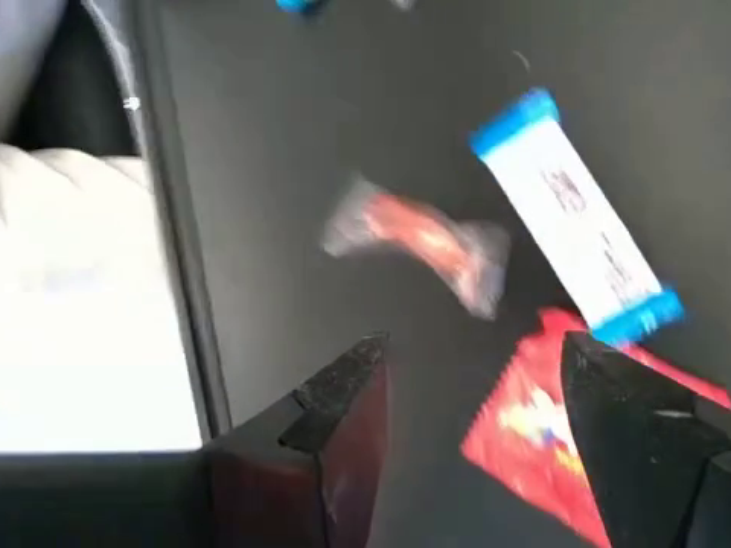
<question>how to center the jaws on the blue-and-white bar? left or right, up or down, how much
Report lengths in mm.</question>
<answer>39mm right; 8mm up</answer>
<question>sideways move needed to align with the small red sweet? Report lengths in mm.</question>
<answer>15mm left</answer>
<question>How far must I push the gripper forward so the fingertips line up with the small red sweet? Report lengths in mm.</question>
<answer>99mm</answer>
<question>how much further forward from fingertips to the blue-and-white bar
Report lengths in mm.</question>
<answer>75mm</answer>
